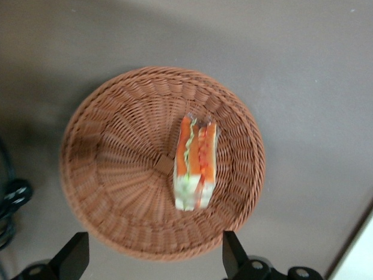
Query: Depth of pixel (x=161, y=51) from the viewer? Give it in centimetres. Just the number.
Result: 34.7
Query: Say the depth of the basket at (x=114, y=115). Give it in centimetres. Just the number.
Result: 35.3
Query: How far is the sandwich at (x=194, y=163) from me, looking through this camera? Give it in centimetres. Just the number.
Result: 26.6
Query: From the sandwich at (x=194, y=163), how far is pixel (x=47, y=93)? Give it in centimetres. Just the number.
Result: 25.3
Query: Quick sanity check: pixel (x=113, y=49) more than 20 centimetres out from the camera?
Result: yes
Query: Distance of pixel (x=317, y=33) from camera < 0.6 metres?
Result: yes
